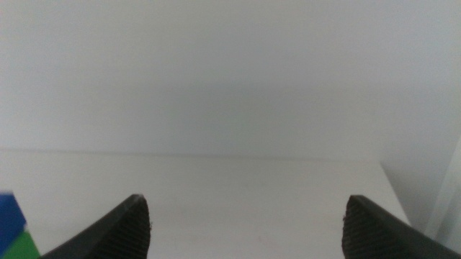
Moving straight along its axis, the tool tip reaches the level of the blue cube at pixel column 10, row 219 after 191 millimeters.
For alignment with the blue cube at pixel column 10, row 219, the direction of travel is left.
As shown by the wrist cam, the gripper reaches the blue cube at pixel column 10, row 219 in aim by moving down.
